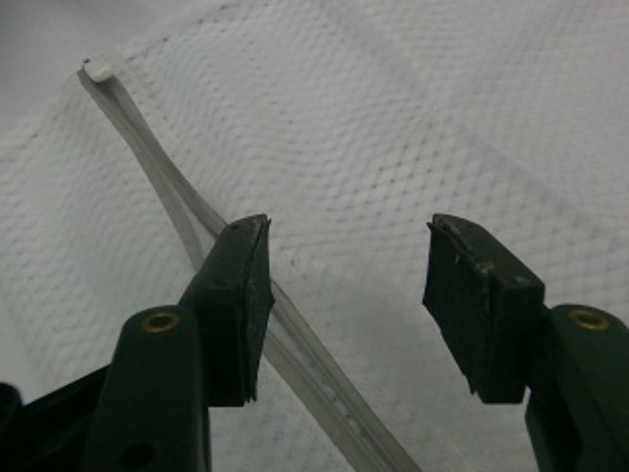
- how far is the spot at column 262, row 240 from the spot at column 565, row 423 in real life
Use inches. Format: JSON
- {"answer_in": 2.5}
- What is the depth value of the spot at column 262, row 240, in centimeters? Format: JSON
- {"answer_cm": 9.5}
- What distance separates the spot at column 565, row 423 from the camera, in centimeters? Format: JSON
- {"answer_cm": 6.1}
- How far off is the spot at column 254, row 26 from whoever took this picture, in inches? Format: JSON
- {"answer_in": 8.5}
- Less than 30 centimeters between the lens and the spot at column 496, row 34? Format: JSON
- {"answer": true}
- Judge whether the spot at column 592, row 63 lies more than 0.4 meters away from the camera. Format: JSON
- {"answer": false}
